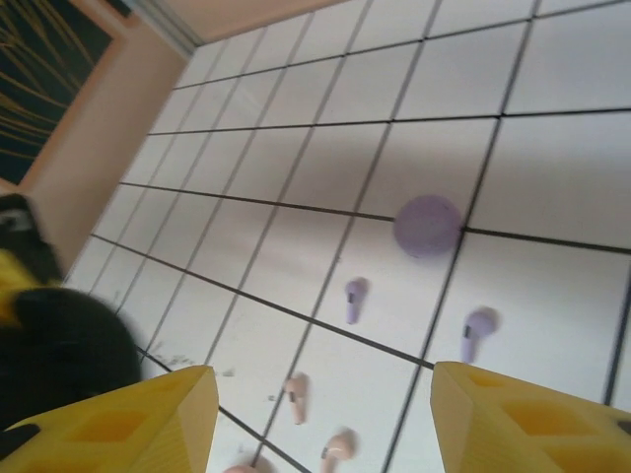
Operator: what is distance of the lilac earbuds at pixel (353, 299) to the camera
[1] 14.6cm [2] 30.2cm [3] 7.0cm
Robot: [2] 30.2cm
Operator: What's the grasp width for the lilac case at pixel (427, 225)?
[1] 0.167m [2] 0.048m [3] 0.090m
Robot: [2] 0.048m
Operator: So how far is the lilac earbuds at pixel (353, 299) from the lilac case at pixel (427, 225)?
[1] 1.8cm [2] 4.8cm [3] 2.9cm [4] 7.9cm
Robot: [4] 7.9cm
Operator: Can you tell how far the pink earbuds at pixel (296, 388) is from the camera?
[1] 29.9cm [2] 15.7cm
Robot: [1] 29.9cm
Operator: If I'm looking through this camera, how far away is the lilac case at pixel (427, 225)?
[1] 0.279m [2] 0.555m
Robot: [1] 0.279m
